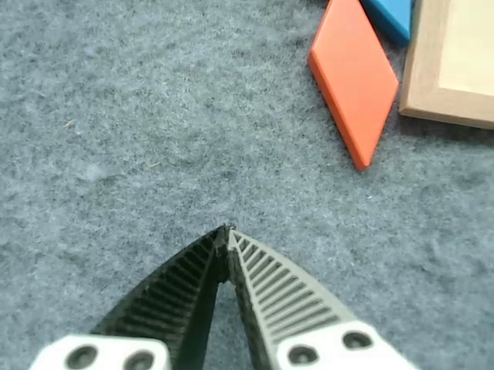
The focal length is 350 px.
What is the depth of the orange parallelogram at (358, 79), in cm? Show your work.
Physical size ~ 2.6 cm
Endpoints: (323, 95), (390, 65)
Apparent size = sqrt((390 - 323)**2 + (95 - 65)**2) = 73 px
Depth = focal length * physical size / apparent size = 350 * 2.6 / 73 = 12.5 cm
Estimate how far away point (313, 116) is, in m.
0.135
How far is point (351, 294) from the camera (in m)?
0.127
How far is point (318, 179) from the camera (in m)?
0.133
